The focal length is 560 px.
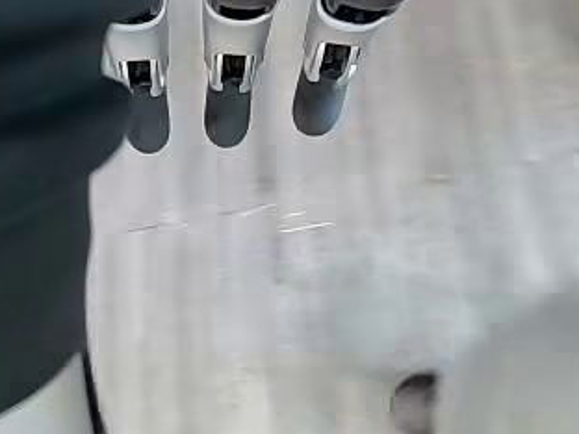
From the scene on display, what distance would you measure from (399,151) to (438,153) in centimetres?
4.0

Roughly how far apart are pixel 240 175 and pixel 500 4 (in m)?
0.34

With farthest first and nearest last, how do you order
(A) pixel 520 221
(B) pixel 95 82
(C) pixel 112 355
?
(C) pixel 112 355
(A) pixel 520 221
(B) pixel 95 82

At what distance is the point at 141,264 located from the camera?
738 millimetres

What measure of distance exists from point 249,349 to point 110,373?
206 millimetres

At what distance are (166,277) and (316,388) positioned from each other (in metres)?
0.23

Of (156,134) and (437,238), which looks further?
(437,238)

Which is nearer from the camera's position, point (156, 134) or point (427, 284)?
point (156, 134)

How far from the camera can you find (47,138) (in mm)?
56

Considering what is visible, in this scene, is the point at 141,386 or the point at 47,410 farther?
the point at 141,386

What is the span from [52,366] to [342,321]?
0.57 m

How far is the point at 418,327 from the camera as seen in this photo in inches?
23.71

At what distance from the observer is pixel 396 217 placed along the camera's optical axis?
62.8 cm

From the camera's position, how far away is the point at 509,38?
619mm

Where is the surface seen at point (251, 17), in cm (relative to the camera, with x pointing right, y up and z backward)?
(-0.9, 4.8, -13.2)

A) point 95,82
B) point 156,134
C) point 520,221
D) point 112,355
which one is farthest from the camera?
point 112,355

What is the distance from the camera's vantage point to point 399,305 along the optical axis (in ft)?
2.01

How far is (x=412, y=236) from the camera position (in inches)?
24.35

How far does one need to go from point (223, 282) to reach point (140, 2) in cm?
63.9

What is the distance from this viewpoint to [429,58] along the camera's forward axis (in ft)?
2.12

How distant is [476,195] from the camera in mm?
604

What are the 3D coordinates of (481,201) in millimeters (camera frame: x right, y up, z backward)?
(188, 17, -601)

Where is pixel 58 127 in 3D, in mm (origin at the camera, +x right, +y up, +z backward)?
(-25, 10, -57)
